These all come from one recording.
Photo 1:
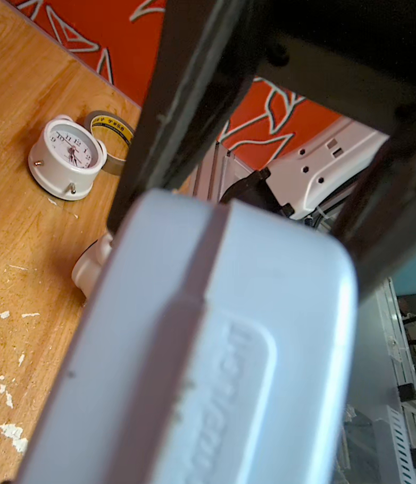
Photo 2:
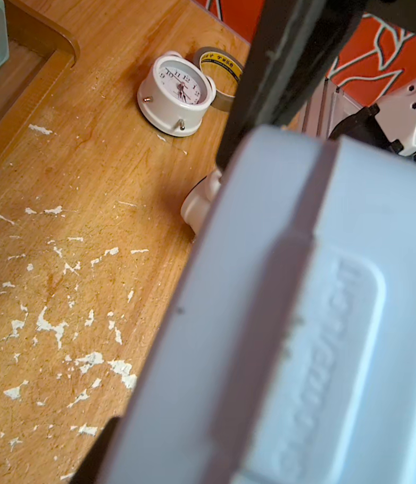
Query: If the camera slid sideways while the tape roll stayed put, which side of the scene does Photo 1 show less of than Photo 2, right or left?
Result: Left.
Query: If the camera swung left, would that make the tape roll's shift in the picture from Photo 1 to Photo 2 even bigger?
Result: Yes.
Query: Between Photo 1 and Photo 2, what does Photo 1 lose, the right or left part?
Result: Left.
